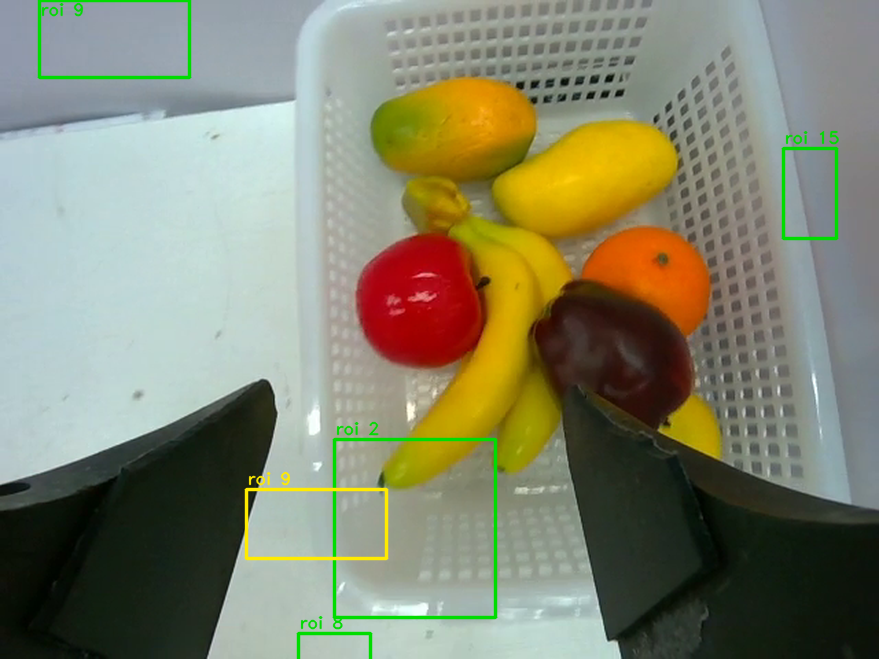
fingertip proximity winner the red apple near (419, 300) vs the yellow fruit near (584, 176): the red apple
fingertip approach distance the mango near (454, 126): 233 mm
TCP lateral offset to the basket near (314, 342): left by 61 mm
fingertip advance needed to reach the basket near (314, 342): 96 mm
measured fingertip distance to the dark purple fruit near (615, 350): 138 mm
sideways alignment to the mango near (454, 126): right by 13 mm
